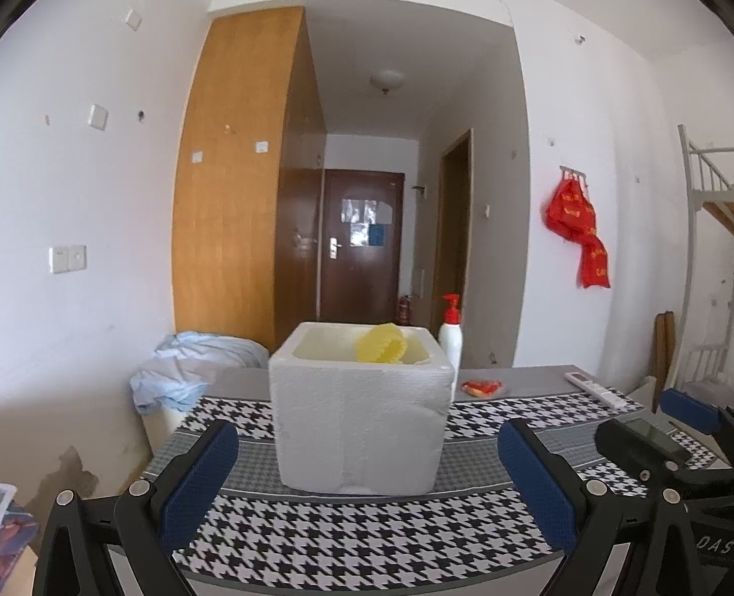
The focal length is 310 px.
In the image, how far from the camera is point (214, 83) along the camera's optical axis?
128.4cm

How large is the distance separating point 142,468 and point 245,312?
0.956 metres

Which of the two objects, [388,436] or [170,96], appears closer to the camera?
[388,436]

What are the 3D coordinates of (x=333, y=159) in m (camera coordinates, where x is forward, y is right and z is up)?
(3.800, -0.432, 1.811)

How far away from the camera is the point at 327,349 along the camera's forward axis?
0.433m

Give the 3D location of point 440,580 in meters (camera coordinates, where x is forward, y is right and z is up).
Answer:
(0.185, 0.066, -0.246)

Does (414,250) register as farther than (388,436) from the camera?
Yes

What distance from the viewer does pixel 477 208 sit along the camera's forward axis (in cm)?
208.4

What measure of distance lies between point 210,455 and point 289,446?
236 millimetres

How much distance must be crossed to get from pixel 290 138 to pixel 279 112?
25.0 cm

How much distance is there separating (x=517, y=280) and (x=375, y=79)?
81.09 inches

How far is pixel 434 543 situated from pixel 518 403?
388 mm

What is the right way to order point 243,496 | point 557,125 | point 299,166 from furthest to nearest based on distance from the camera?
point 299,166 > point 557,125 > point 243,496

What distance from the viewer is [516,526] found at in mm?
243

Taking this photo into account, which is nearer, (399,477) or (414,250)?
(399,477)

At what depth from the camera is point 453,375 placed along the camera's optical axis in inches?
11.09

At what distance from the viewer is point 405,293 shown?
412.5 cm

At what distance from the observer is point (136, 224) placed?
1086 millimetres

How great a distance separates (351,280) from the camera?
404.6 centimetres

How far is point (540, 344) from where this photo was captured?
1530 mm

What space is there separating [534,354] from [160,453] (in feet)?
5.644

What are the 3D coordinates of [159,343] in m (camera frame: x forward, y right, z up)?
(1.322, -1.047, -0.205)

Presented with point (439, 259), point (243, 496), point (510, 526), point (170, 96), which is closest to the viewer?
point (510, 526)
